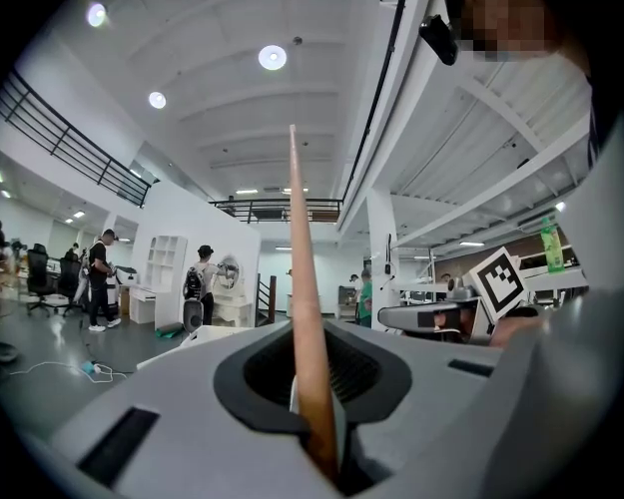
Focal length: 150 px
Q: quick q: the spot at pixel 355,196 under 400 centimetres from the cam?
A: yes
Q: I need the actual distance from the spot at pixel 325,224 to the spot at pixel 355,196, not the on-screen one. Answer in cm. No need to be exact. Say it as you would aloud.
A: two hundred centimetres
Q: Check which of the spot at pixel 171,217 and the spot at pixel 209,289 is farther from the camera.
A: the spot at pixel 171,217
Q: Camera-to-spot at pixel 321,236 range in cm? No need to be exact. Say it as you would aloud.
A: four hundred thirty-two centimetres
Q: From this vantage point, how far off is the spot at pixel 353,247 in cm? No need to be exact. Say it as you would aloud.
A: five hundred forty-four centimetres
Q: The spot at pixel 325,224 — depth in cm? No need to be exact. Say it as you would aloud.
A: four hundred thirty-nine centimetres
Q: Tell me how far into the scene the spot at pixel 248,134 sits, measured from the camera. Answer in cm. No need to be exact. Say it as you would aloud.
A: four hundred nine centimetres
